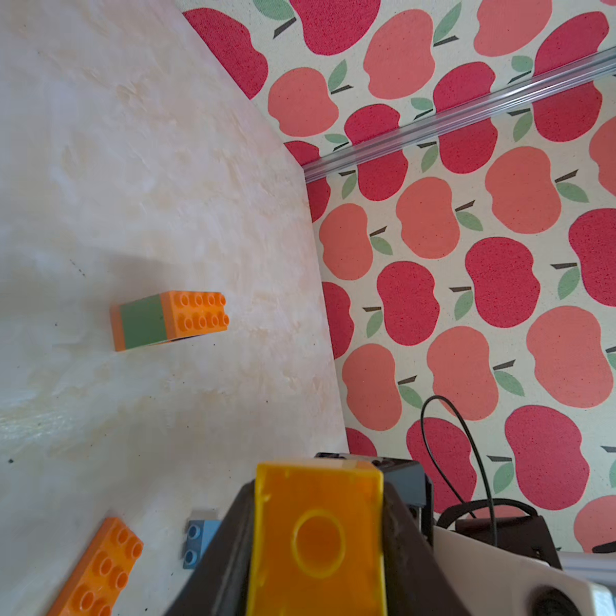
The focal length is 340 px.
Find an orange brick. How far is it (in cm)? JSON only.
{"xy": [98, 580], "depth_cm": 20.5}
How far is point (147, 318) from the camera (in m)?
0.249
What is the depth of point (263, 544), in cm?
7.7
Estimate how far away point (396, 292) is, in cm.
82.2
